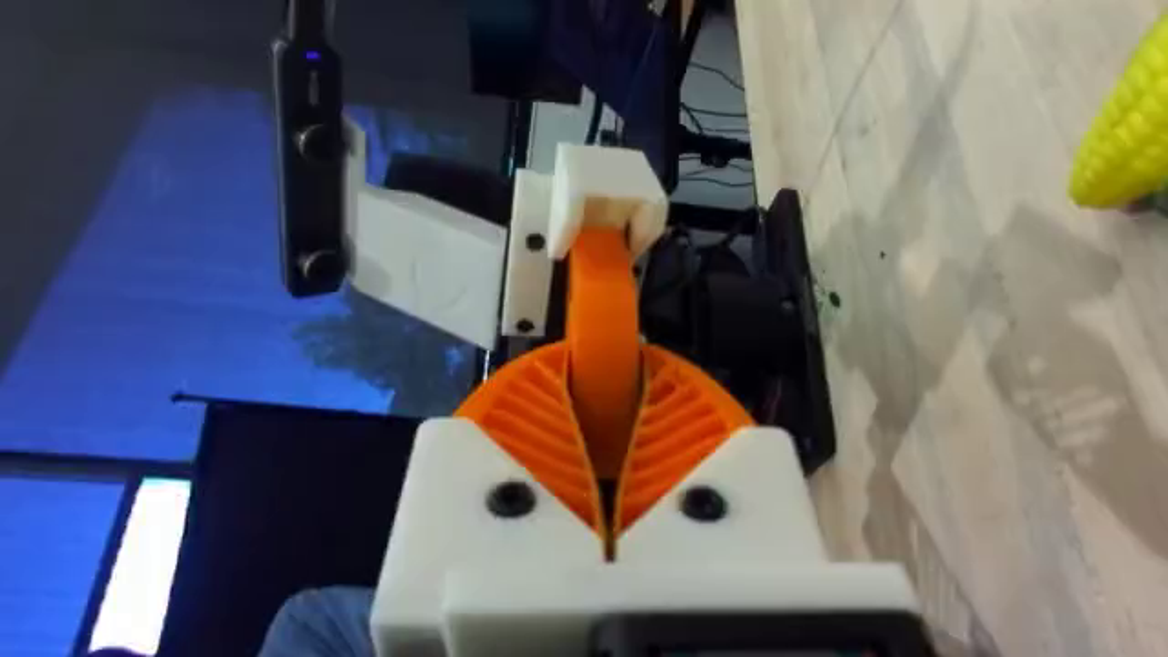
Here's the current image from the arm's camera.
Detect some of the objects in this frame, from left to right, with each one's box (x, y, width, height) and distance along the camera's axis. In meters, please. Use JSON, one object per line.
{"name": "black monitor", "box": [467, 0, 115, 104], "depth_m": 1.965}
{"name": "yellow corn cob", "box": [1069, 15, 99, 193], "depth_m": 0.185}

